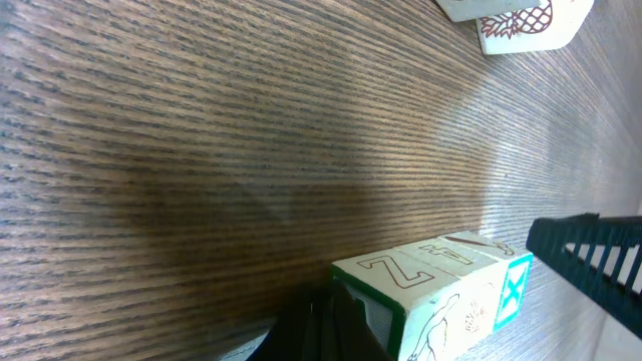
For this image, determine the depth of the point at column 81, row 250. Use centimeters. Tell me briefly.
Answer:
About 6.0 cm.
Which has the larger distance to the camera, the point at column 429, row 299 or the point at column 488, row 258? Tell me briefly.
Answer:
The point at column 488, row 258, it's more distant.
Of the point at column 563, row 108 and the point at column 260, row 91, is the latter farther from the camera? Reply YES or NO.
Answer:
NO
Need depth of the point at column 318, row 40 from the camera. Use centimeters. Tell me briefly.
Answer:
The point at column 318, row 40 sits about 8.4 cm away.
